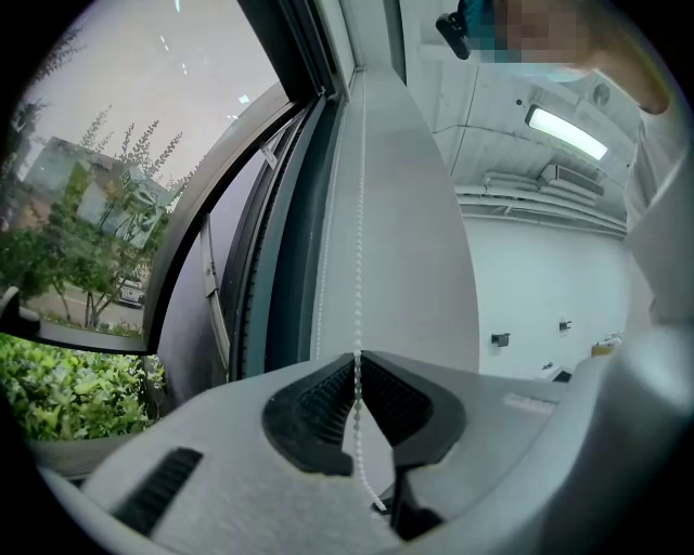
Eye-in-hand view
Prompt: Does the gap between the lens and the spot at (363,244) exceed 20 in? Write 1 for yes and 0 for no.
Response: 0

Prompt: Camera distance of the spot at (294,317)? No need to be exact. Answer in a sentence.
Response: From the viewpoint of this photo, the spot at (294,317) is 8 in away.

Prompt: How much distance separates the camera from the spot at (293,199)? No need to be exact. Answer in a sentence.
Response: Along the camera's viewing axis, the spot at (293,199) is 10 in out.

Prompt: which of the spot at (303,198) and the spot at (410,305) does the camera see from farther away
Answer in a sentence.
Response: Between the spot at (303,198) and the spot at (410,305), the more distant from the lens is the spot at (303,198).

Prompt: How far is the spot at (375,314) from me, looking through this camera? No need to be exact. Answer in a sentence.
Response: The range from the camera to the spot at (375,314) is 8 in.

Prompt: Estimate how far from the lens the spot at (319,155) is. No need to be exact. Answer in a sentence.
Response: The distance between the lens and the spot at (319,155) is 11 in.

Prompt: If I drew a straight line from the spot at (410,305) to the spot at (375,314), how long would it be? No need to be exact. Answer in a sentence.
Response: The segment joining the spot at (410,305) and the spot at (375,314) has a length of 2 in.

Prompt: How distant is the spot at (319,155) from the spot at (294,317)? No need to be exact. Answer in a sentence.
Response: Going straight from the spot at (294,317) to the spot at (319,155) covers 12 in.

